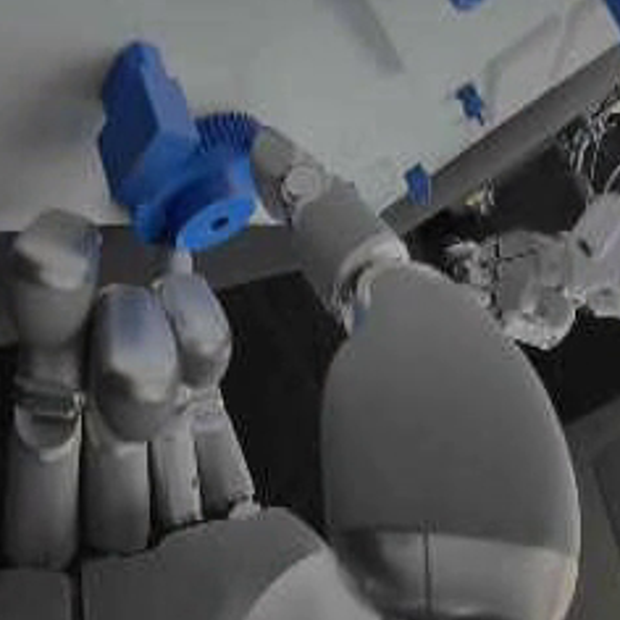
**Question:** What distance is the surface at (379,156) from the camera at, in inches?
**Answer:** Roughly 9.2 inches from the viewpoint.

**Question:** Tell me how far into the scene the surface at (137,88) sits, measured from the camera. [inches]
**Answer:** I'd estimate 2.6 inches.

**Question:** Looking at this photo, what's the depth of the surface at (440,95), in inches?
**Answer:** The surface at (440,95) sits about 7.6 inches away.

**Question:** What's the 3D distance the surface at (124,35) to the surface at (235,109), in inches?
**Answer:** Estimated: 2.0 inches.

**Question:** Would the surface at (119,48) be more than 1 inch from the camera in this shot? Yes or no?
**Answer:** Yes.

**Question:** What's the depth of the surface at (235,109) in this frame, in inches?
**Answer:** 4.5 inches or so.

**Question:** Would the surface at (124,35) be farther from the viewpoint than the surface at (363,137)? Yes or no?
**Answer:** No.

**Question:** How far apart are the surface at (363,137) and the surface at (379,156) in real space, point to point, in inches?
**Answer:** roughly 1.7 inches

